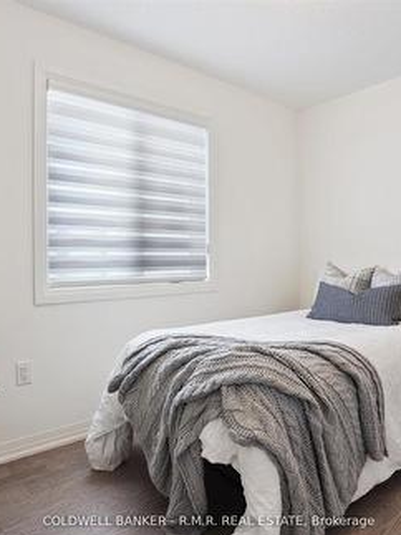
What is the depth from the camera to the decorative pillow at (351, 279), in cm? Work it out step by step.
Edges: (323, 275), (372, 280)
Physical span parallel to the image plane ≈ 33.9 cm
Span in the image = sqrt((372 - 323)^2 + (280 - 275)^2) = 49 px
Focal length ≈ 400 px
Distance from the camera = focal length * physical span / span in the image = 400 * 33.9 / 49 = 276.7 cm
